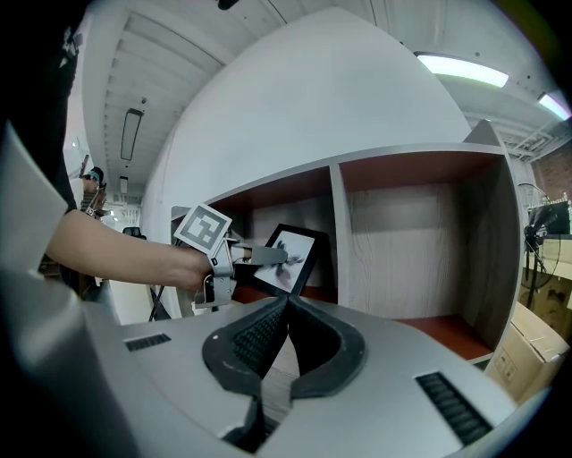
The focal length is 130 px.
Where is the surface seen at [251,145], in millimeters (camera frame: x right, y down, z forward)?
(-126, -291, 417)

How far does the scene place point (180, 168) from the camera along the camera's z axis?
80.8cm

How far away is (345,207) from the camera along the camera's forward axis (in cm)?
15.7

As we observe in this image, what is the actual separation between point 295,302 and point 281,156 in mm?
370

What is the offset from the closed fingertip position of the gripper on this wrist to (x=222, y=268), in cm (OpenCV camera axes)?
(-8.8, 0.4, 7.2)

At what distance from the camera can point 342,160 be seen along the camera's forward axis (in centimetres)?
14.6

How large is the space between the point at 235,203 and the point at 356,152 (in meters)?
0.267

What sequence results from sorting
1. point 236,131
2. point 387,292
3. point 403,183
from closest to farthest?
point 403,183
point 387,292
point 236,131

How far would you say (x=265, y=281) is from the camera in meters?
0.245

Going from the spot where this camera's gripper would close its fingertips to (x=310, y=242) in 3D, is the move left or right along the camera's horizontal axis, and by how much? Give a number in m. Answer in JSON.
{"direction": "right", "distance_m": 0.051}

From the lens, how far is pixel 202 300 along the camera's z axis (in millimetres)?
184

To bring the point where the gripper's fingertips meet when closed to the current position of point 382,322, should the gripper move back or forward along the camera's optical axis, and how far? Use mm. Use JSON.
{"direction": "back", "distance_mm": 49}

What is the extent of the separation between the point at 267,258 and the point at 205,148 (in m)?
0.739

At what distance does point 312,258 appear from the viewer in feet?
0.786

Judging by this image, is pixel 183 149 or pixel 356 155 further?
pixel 183 149

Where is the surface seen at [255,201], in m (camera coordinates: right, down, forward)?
(-0.076, -0.064, 0.308)

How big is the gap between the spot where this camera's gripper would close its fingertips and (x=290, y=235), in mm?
178

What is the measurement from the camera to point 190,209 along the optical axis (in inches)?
6.80

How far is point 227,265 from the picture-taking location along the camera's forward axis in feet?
0.599

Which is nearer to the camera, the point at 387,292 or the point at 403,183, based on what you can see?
the point at 403,183

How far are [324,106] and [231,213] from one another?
1.321ft

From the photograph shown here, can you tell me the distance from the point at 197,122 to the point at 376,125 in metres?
1.142

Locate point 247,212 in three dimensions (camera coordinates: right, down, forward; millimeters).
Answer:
(-125, -51, 403)

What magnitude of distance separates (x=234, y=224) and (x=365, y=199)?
0.342m

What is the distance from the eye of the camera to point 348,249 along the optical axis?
14.9cm

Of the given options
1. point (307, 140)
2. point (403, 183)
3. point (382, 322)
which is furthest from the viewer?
point (307, 140)

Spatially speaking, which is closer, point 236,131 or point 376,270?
point 376,270
